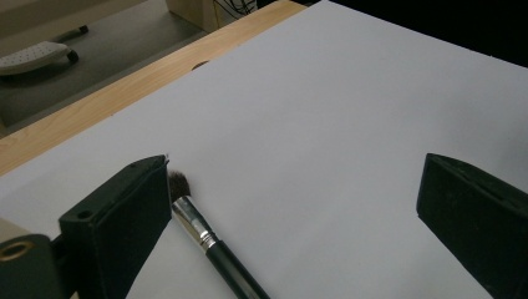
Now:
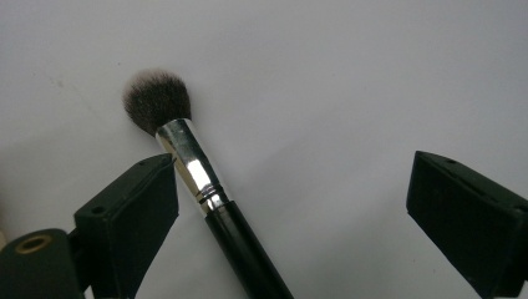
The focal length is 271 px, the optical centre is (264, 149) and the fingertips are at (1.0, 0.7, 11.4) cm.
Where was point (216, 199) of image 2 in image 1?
[211, 240]
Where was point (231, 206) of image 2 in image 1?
[220, 243]
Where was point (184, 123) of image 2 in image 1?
[187, 199]
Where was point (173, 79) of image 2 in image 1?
[177, 173]
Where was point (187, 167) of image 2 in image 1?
[191, 223]
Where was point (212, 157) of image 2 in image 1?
[206, 216]
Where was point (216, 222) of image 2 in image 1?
[212, 254]
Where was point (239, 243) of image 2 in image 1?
[228, 264]
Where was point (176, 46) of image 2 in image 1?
[176, 154]
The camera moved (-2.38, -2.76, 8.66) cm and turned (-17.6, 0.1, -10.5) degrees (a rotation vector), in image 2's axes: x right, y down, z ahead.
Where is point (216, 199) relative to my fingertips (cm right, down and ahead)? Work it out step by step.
In image 1: (211, 240)
Lens distortion: small
Without the rotation = (211, 240) rotated by (17.6, -0.1, 10.5) degrees = (205, 143)
Disparity in y = 143 − 199 = -56 px
Pixels from centre = 143 − 149 = -6 px
Depth = (focal length × move down − pixels from centre × move ahead) ÷ disparity = (271 × (-2.76) − (-6) × 8.66) ÷ (-56) = (-747.96 − (-51.96)) ÷ (-56) = -696 ÷ (-56) = 12.4 cm
Right of the camera = (x − centre x) × depth ÷ focal length = (216 − 264) × 12.4 ÷ 271 = -2.2 cm
Down from the camera = (y − centre y) × depth ÷ focal length = (199 − 149) × 12.4 ÷ 271 = 2.3 cm
From the fingertips = (right, down, depth) − fingertips = (-2.2, 2.3, 12.4) − (1.0, 0.7, 11.4) = (-3.2, 1.6, 1.0) cm
Between the fingers? maybe
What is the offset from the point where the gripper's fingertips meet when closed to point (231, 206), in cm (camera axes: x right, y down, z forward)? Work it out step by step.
In image 1: (220, 243)
Lens distortion: small
Without the rotation = (220, 243) rotated by (17.6, -0.1, 10.5) degrees = (214, 148)
Disparity in y = 148 − 206 = -58 px
Pixels from centre = 148 − 149 = -1 px
Depth = (focal length × move down − pixels from centre × move ahead) ÷ disparity = (271 × (-2.76) − (-1) × 8.66) ÷ (-58) = (-747.96 − (-8.66)) ÷ (-58) = -739.3 ÷ (-58) = 12.7 cm
Right of the camera = (x − centre x) × depth ÷ focal length = (231 − 264) × 12.7 ÷ 271 = -1.5 cm
Down from the camera = (y − centre y) × depth ÷ focal length = (206 − 149) × 12.7 ÷ 271 = 2.7 cm
From the fingertips = (right, down, depth) − fingertips = (-1.5, 2.7, 12.7) − (1.0, 0.7, 11.4) = (-2.5, 2.0, 1.3) cm
Between the fingers? no
